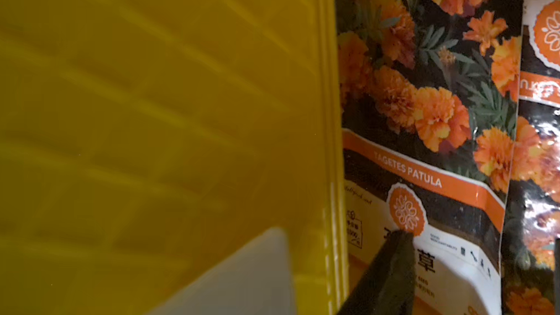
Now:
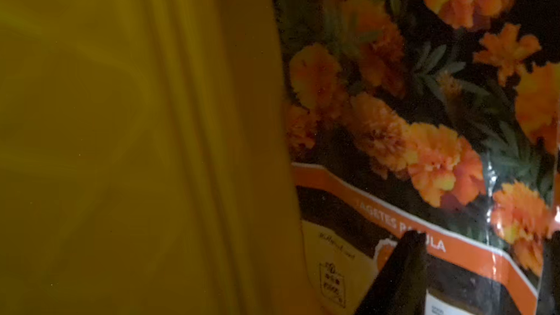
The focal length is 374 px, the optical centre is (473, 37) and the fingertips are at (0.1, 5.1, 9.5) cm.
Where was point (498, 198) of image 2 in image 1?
[480, 141]
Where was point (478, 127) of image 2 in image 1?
[466, 87]
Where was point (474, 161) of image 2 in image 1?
[463, 114]
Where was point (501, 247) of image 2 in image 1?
[482, 180]
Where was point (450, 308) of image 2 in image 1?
[444, 234]
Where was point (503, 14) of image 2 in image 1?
[483, 4]
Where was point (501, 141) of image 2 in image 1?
[482, 96]
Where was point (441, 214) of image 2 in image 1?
[439, 157]
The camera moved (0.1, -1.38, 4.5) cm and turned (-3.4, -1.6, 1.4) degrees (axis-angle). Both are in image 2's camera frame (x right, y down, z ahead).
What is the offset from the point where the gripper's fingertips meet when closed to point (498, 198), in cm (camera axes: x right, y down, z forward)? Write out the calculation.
Match in image 1: (480, 141)
Lens distortion: small
With the camera's turn undone = (480, 141) rotated by (3.4, 1.6, -1.4) degrees = (493, 117)
Disparity in y = 117 - 198 = -81 px
Pixels from centre = 117 - 37 = 80 px
Depth = (focal length · move down - pixels from centre · move ahead) / disparity = (374 · (-1.38) - 80 · 4.5) / (-81) = (-516.12 - 360) / (-81) = -876.12 / (-81) = 10.8 cm
Right of the camera ≈ 0.7 cm
Down from the camera ≈ 4.3 cm
Offset = (right, down, depth) - fingertips = (0.7, 4.3, 10.8) - (0.1, 5.1, 9.5) = (0.6, -0.8, 1.3) cm
Between the fingers? maybe
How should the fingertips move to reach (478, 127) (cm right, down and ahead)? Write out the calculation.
Match in image 1: (466, 87)
Lens distortion: small
With the camera's turn undone = (466, 87) rotated by (3.4, 1.6, -1.4) degrees = (477, 65)
Disparity in y = 65 - 127 = -62 px
Pixels from centre = 65 - 37 = 28 px
Depth = (focal length · move down - pixels from centre · move ahead) / disparity = (374 · (-1.38) - 28 · 4.5) / (-62) = (-516.12 - 126) / (-62) = -642.12 / (-62) = 10.4 cm
Right of the camera ≈ 0.1 cm
Down from the camera ≈ 2.3 cm
Offset = (right, down, depth) - fingertips = (0.1, 2.3, 10.4) - (0.1, 5.1, 9.5) = (0.0, -2.8, 0.9) cm
Between the fingers? no
